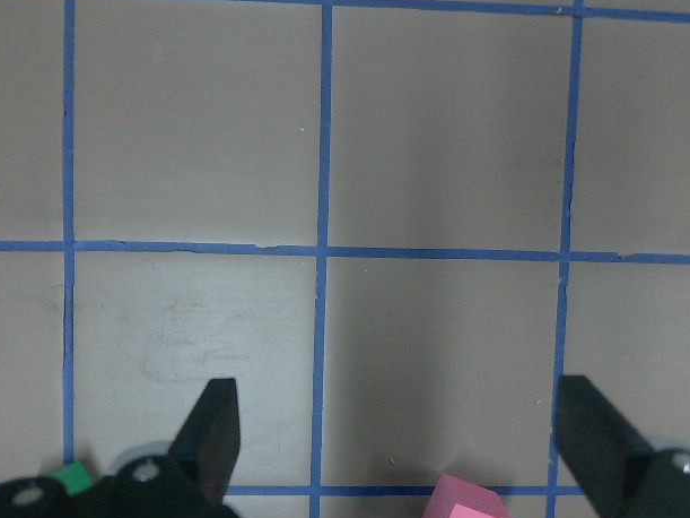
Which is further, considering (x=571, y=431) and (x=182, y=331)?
(x=182, y=331)

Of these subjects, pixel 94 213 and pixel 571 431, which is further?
pixel 94 213

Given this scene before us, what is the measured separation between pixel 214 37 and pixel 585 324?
0.452 m

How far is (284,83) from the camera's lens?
500 mm

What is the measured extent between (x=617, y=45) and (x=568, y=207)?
0.163 metres

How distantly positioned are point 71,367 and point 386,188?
0.347 m

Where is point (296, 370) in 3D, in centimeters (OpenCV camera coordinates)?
(-4.7, 10.8, 51.5)

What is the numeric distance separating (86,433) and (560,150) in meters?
0.535

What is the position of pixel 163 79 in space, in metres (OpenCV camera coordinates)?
(-0.170, -0.167, 0.498)

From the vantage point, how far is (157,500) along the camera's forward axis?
0.091m

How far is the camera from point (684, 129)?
51.1 centimetres

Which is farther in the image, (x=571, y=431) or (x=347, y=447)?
(x=347, y=447)

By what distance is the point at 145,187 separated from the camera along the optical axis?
503 mm

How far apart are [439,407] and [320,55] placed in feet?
1.177

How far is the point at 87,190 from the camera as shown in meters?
0.502

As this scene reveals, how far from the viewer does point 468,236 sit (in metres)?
0.512

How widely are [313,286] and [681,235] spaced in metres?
0.369

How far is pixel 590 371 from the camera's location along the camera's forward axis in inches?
20.52

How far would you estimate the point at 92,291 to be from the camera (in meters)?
0.507

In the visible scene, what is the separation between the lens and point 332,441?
52.0 centimetres

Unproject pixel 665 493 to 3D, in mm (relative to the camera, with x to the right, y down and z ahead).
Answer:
(54, 40, 88)
